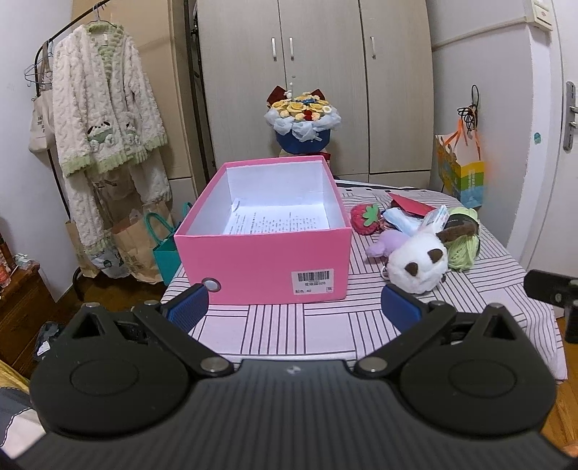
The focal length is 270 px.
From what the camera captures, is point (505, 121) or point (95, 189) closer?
point (505, 121)

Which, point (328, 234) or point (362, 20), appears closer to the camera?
point (328, 234)

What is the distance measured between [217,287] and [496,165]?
0.90m

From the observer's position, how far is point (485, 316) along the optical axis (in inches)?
2.87

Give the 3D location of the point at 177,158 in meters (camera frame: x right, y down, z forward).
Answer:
(-0.582, -0.328, 1.262)

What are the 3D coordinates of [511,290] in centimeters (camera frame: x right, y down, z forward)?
(33.2, 10.2, 29.7)

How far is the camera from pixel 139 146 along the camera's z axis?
1.02m

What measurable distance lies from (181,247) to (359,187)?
20.68 inches

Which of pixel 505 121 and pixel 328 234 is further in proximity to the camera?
pixel 505 121

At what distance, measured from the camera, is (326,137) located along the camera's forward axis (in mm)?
939

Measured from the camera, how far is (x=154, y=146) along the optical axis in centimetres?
107.0

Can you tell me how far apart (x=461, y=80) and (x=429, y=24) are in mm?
424

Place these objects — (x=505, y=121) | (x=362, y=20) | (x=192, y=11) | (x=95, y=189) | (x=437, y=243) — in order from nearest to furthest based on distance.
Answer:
(x=437, y=243)
(x=505, y=121)
(x=362, y=20)
(x=192, y=11)
(x=95, y=189)

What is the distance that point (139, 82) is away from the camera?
940 millimetres

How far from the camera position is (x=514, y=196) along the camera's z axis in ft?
2.04

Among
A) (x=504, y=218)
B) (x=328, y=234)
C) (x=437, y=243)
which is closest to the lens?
(x=328, y=234)

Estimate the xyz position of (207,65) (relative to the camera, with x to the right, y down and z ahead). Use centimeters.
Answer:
(-36.0, -67.4, 97.1)

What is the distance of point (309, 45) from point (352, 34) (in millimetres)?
197

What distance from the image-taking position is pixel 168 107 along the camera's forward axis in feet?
3.72

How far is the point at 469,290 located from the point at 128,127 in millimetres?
1251

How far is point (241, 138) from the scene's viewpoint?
1132 mm

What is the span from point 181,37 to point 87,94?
1.973 ft

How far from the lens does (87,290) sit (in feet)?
4.22
